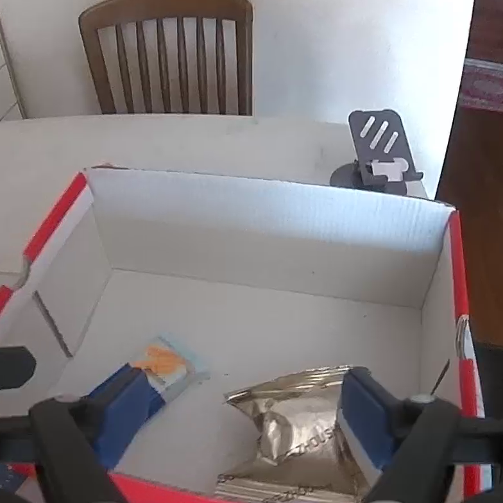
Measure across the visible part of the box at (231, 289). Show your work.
Real span ≈ 21.1 cm
Edge pixels: (214, 489), (241, 178)
Span in the image = √((241 - 214)² + (489 - 178)²) = 312 px
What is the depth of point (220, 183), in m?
0.331
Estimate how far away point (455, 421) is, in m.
0.083
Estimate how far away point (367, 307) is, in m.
0.379
